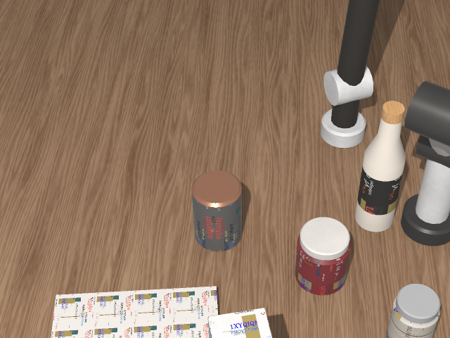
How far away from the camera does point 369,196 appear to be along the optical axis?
1.182 meters

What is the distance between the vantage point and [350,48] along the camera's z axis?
3.996ft

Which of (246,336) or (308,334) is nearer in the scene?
(246,336)

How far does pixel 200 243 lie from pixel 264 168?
198 mm

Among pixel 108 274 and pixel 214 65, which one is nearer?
pixel 108 274

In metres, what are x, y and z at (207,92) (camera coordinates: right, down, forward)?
(-0.034, -0.143, 1.474)

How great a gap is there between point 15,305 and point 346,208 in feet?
1.748

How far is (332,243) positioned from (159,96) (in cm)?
52.2

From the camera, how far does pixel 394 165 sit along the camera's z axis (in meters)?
1.130

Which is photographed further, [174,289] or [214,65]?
[214,65]

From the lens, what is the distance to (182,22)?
163.1 cm

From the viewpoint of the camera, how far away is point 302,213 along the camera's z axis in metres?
1.261

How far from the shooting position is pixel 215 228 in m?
1.165

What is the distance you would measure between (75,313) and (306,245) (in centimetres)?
33.9

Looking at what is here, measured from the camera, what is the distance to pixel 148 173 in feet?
4.359

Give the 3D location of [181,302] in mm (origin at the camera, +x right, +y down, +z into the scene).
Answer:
(-62, 190, 1121)

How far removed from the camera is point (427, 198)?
3.822ft
